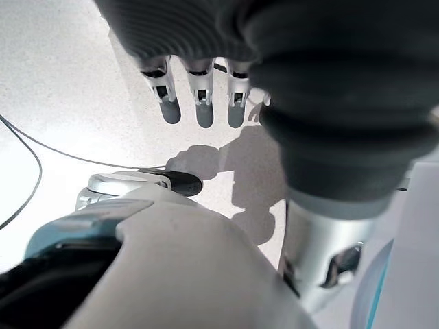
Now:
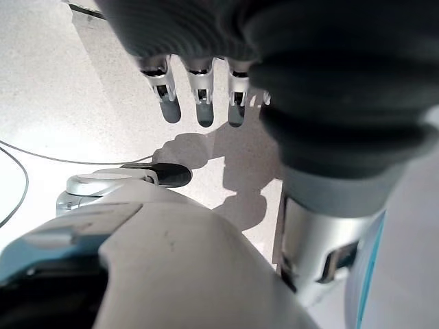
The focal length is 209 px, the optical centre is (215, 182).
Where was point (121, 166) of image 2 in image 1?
[138, 170]
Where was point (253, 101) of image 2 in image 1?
hidden
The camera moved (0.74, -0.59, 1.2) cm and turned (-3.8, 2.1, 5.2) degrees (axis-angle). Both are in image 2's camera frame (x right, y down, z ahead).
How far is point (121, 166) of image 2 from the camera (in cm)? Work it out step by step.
In image 1: (138, 170)
Lens distortion: small
Corrected for the turn = (138, 170) rotated by (3.8, -2.1, -5.2) degrees = (127, 163)
Disparity in x = 127 - 121 = 6 px, too small to triangulate
Depth ~ 56.7 cm
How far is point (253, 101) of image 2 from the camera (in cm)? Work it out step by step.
In image 1: hidden, so can't triangulate
Depth ~ 67.0 cm
